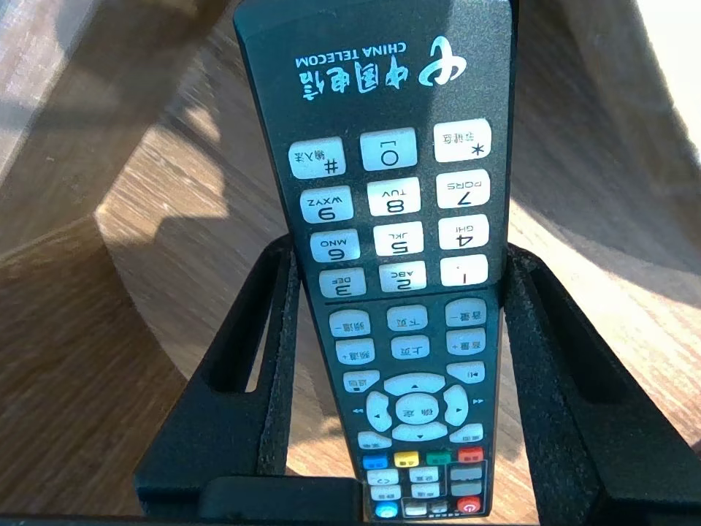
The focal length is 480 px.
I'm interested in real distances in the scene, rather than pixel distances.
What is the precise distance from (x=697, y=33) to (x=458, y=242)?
59mm

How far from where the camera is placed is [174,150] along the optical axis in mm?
166

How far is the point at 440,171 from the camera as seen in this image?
0.326 feet

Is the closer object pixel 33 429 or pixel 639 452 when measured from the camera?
pixel 639 452

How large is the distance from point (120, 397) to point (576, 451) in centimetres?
14.8

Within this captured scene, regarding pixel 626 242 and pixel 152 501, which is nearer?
pixel 152 501

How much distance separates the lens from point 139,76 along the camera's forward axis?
5.07 inches

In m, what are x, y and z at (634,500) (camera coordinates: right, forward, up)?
(0.038, 0.061, -0.032)

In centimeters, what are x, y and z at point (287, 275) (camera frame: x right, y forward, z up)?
(-1.4, 10.4, -0.3)

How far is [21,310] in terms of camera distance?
0.449 feet

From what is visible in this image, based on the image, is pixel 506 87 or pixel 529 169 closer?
pixel 506 87

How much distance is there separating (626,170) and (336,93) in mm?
117

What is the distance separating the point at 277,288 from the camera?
0.333 feet

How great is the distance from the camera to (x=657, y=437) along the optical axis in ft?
0.223

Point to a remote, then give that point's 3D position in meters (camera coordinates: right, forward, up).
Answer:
(407, 321), at (0.014, 0.118, -0.015)

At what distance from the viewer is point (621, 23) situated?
60mm

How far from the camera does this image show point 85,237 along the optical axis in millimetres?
170

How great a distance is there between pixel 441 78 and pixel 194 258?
122 mm
